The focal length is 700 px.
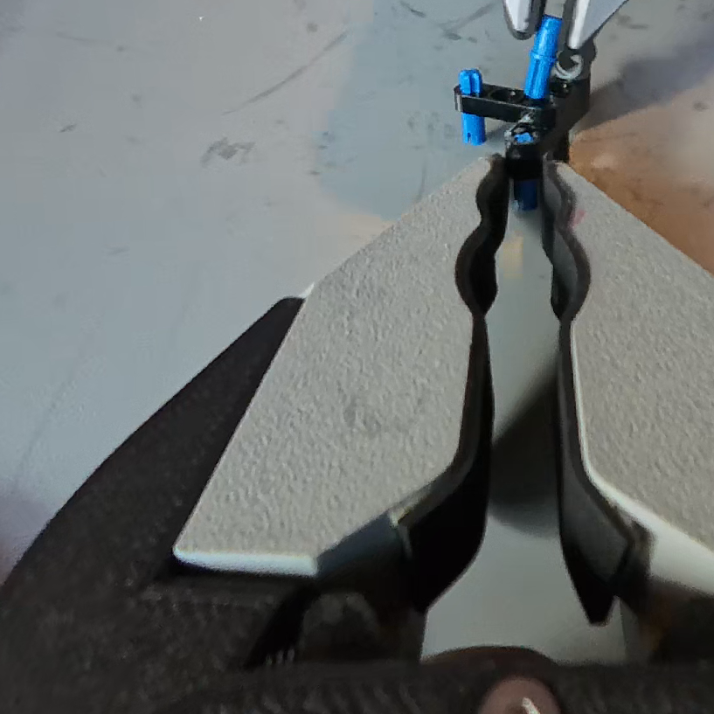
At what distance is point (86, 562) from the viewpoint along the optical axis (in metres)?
0.076

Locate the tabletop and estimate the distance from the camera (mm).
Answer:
(52, 30), 160 mm

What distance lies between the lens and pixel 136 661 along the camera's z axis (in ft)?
0.224

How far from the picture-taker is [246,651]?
0.218ft

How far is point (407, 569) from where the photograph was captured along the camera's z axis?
0.075 meters

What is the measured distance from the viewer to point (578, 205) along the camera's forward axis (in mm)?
107

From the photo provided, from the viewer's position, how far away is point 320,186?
15.2 centimetres

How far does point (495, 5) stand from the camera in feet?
0.489

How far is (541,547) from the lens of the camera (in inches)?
5.59

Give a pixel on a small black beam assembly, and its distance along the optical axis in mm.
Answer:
(520, 107), 130 mm
